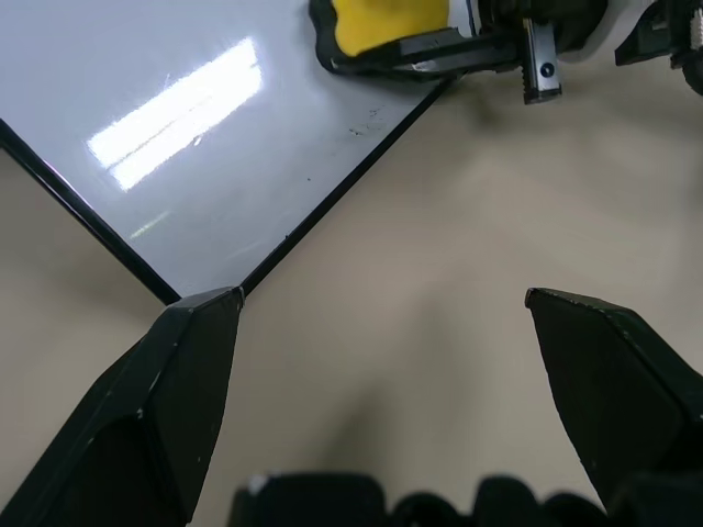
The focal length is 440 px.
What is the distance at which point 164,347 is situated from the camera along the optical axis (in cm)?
6.7

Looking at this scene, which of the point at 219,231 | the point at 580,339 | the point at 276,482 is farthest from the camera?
the point at 219,231

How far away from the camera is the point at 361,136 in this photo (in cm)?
20.7

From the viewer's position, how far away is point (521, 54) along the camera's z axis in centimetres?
19.3

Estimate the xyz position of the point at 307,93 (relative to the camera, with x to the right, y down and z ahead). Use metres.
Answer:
(-0.019, -0.074, 0.187)

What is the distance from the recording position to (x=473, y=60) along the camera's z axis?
0.192 meters

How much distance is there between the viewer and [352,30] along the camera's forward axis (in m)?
0.183

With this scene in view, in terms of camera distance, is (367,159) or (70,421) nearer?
(70,421)

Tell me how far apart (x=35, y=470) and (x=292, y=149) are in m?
0.150

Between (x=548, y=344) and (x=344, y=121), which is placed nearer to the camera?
(x=548, y=344)

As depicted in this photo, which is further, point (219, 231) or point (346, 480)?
point (219, 231)

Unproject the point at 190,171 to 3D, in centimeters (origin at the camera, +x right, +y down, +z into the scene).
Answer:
(-5.8, -3.4, 15.5)

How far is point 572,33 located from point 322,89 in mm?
113

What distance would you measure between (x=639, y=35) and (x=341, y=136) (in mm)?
139

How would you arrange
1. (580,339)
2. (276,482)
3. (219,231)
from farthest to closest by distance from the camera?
(219,231) > (580,339) > (276,482)

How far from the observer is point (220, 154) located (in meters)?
0.162

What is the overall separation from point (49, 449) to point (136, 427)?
0.010 m

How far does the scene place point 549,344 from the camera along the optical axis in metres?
0.093

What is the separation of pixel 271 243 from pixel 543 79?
0.136m

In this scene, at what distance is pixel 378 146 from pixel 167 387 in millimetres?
175

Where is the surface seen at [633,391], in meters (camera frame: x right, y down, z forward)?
(0.044, 0.020, 0.067)

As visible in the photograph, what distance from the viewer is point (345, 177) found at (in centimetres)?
20.3

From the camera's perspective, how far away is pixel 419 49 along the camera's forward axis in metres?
0.181
